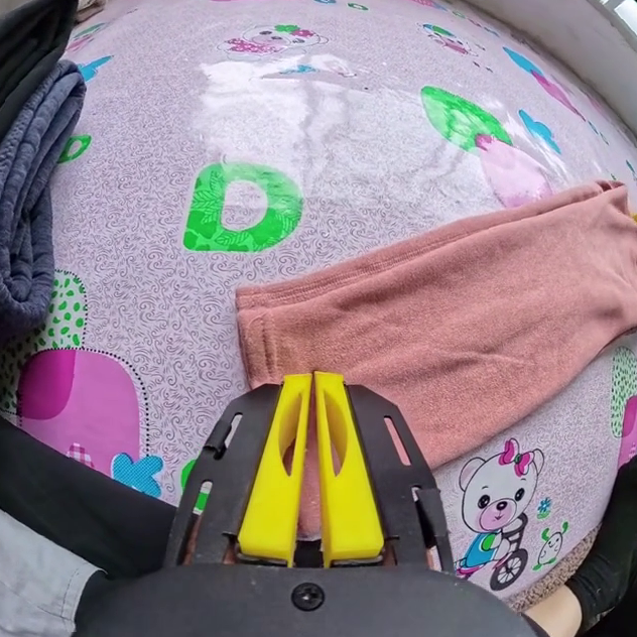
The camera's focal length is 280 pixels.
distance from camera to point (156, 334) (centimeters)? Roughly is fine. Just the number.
18
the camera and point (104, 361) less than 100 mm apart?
No.
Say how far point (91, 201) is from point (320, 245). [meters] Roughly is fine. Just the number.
0.21
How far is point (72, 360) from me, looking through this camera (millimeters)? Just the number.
165
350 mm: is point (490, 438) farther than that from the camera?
No.
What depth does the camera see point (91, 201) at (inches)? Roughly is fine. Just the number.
8
